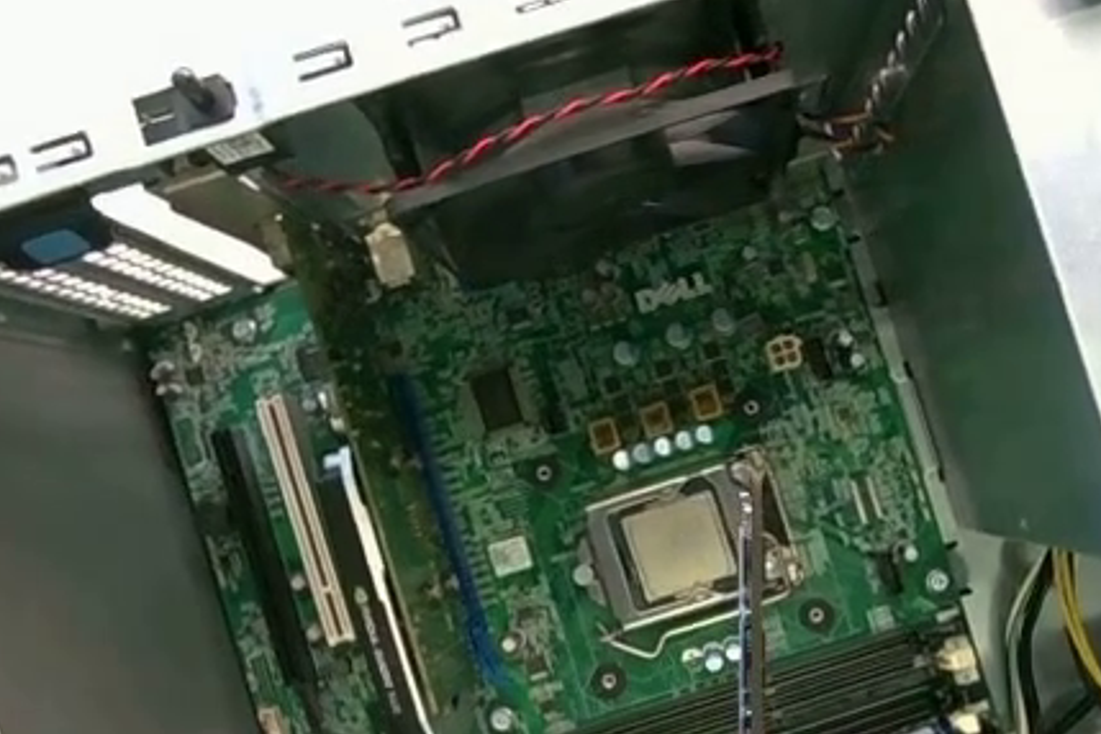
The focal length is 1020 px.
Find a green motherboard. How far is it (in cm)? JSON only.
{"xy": [468, 499], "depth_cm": 35.2}
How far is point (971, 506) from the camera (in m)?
0.34
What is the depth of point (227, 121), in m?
0.20
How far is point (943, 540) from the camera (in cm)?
35.4
